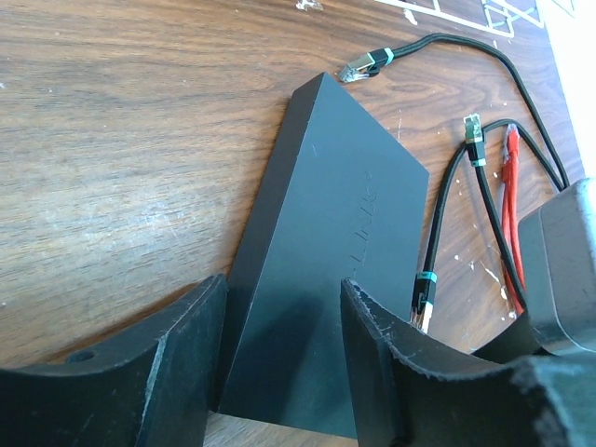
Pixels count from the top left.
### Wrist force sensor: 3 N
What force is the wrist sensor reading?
The wrist force sensor reads 3 N.

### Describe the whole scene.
A gripper with two dark fingers reaches in from the bottom of the view towards a flat, dark box on a wood-grain surface. Several cables with clear connectors lie to the right, next to another dark object at the edge. Part of a white wire-like item is visible at the top.

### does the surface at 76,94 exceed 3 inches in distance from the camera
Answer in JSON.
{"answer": true}

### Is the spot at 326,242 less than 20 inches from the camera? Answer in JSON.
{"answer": true}

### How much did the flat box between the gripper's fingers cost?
Can't tell from the photo.

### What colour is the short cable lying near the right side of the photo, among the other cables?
Red

